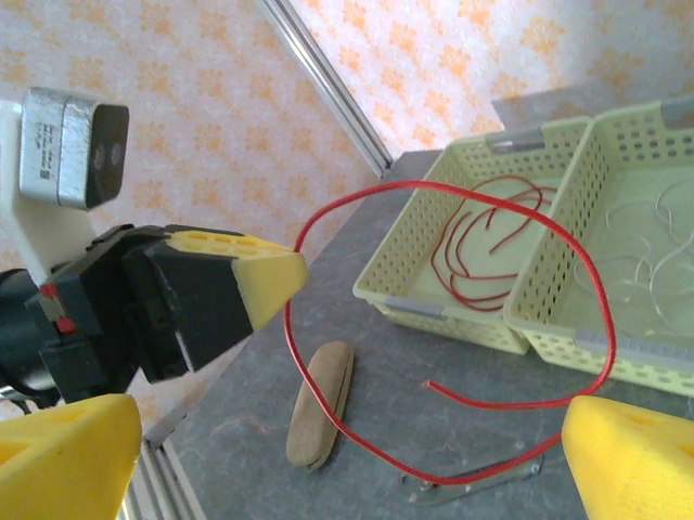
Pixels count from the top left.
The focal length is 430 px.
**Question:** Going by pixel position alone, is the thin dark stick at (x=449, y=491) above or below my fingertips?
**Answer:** Below.

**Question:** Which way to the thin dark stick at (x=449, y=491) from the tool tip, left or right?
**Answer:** Right.

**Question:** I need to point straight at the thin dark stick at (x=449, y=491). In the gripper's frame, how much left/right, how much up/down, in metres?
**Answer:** 0.088 metres right, 0.285 metres down.

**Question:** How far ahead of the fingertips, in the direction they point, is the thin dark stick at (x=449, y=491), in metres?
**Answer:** 0.180 metres.

